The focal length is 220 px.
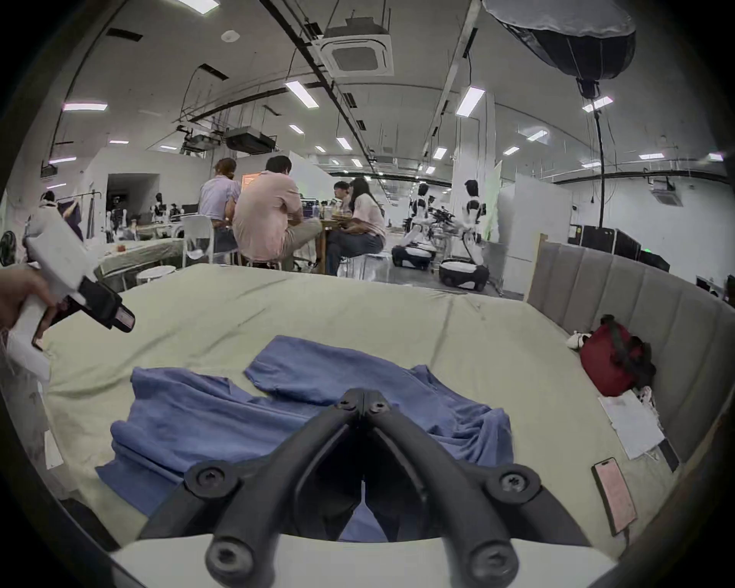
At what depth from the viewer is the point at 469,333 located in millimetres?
610

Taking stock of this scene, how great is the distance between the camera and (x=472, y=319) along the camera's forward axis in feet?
2.35

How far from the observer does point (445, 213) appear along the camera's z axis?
8.492ft

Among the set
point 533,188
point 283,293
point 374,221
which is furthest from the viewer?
point 533,188

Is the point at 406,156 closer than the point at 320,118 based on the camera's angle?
No

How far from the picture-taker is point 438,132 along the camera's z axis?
539.8cm

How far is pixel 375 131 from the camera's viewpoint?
633.1cm

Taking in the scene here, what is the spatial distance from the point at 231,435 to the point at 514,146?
328.41 inches

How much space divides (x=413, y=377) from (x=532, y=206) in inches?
124.93

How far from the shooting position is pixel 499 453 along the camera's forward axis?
0.723 feet

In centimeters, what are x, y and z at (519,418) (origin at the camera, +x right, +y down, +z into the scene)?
(28.1, 22.9, 29.6)

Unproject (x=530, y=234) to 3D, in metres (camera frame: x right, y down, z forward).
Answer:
(2.262, -0.836, 2.400)

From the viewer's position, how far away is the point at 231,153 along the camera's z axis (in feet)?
17.65

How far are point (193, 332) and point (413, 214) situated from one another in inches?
146.18

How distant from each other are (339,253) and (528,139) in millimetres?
7400

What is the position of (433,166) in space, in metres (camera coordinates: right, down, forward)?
(2.359, -4.543, 6.683)

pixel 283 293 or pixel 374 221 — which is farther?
pixel 374 221

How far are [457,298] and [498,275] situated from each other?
254.0cm

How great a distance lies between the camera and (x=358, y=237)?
6.577 feet

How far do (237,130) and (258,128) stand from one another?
120.8cm

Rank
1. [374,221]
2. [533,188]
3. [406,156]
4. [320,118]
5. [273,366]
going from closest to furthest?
[273,366]
[374,221]
[533,188]
[320,118]
[406,156]

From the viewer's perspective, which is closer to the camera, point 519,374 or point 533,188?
point 519,374

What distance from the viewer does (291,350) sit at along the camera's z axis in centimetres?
45.0
